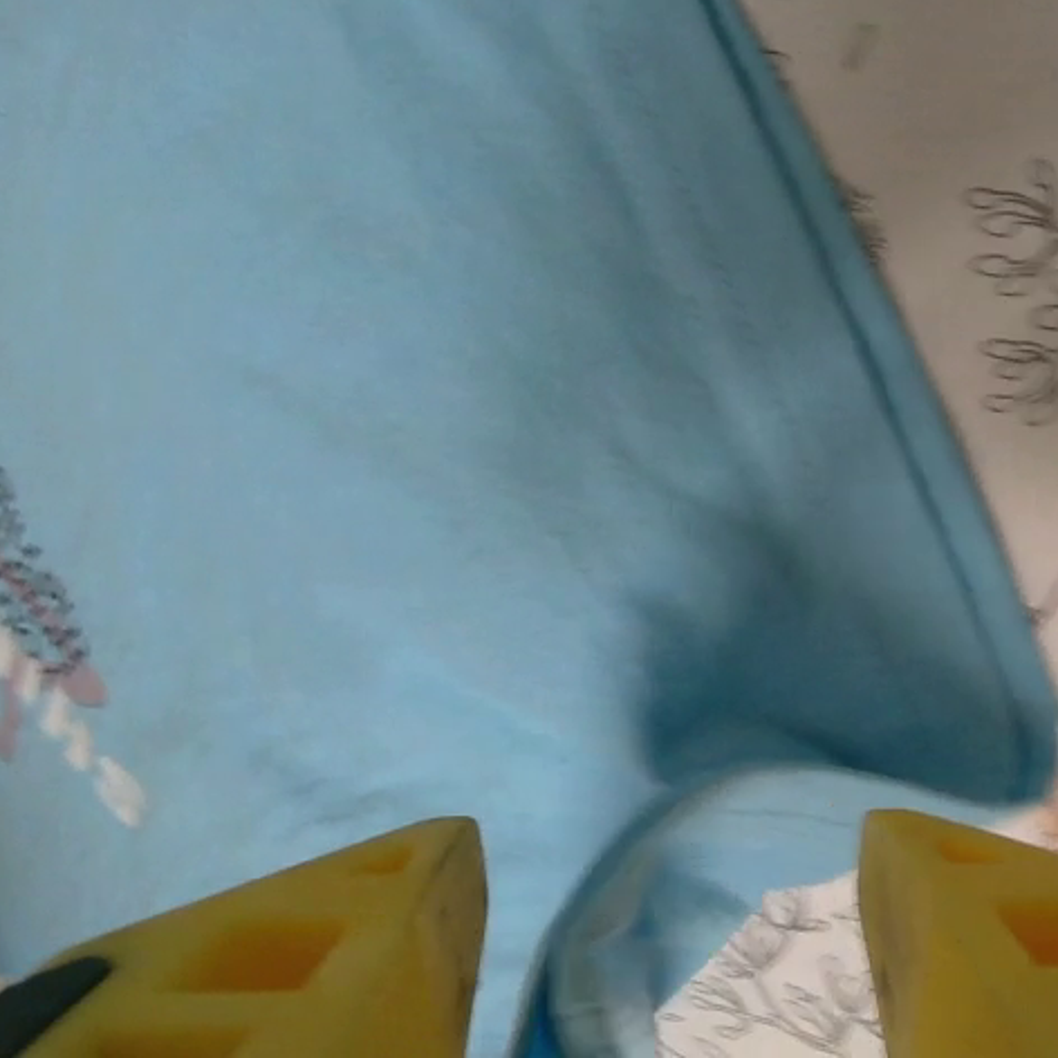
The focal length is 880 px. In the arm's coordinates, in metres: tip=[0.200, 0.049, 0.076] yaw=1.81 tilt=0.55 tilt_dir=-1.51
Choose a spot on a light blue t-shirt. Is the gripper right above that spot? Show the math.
Light blue t-shirt: at (442, 431)
Where the gripper would land: (873, 612)
Error right in the image ≈ -0.094 m
Error up in the image ≈ 0.021 m
Image right, in the arm's axes = (cos(yaw), sin(yaw)) = (cos(1.81), sin(1.81)) = (-0.237, 0.972)
Image up, in the arm's axes = (-sin(yaw), cos(yaw)) = (-0.972, -0.237)
Move = error right · image right + error up · image up = -0.094 · (-0.237, 0.972) + 0.021 · (-0.972, -0.237) = (0.002, -0.096) m
New position = tip + move = (0.200, 0.049) + (0.002, -0.096) = (0.202, -0.047) m
Distance to move = √(0.002² + (-0.096)²) = 0.096 m
Lined up (within 0.02 m)? 0.096 ≥ 0.02, so no
